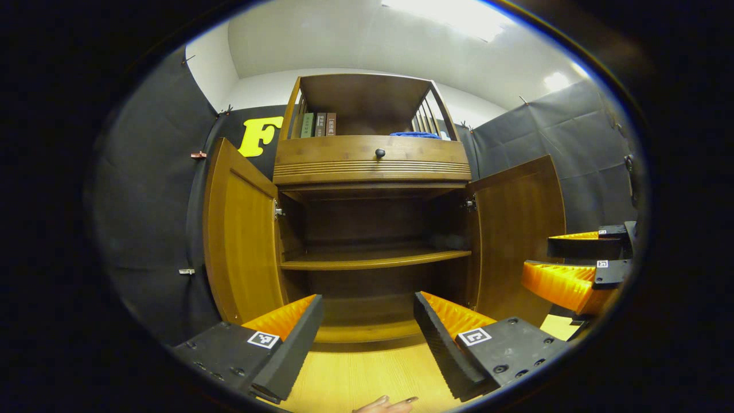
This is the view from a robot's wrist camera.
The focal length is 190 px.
Not the pixel distance, the real one: how far is the spot at pixel column 460, row 223 from the spot at pixel column 501, row 122?
Options: 114.1 centimetres | 195.0 centimetres
Answer: 114.1 centimetres
What's the additional depth of the spot at pixel column 378, row 93 compared with the spot at pixel column 446, row 147?
Options: 44.1 centimetres | 21.9 centimetres | 31.1 centimetres | 15.4 centimetres
Answer: 21.9 centimetres
How much extra distance from the camera does the spot at pixel column 473, row 109 have compared with the spot at pixel column 382, row 159?
Options: 60.5 centimetres | 213.9 centimetres | 113.7 centimetres | 402.2 centimetres
Answer: 113.7 centimetres
What depth would a depth sensor at the camera report for the spot at pixel column 501, row 122?
Options: 93.7 centimetres | 195.4 centimetres
Answer: 93.7 centimetres
How far back from the lens is the spot at pixel column 460, row 223?
Options: 114.4 centimetres | 25.1 centimetres | 244.0 centimetres | 53.6 centimetres
Answer: 53.6 centimetres
how far between the spot at pixel column 446, row 147 and the spot at pixel column 428, row 245
Options: 88.0 centimetres | 22.2 centimetres | 44.2 centimetres
Answer: 44.2 centimetres
what depth is the spot at pixel column 428, row 245 at
Options: 71.0 centimetres | 34.8 centimetres
Answer: 71.0 centimetres
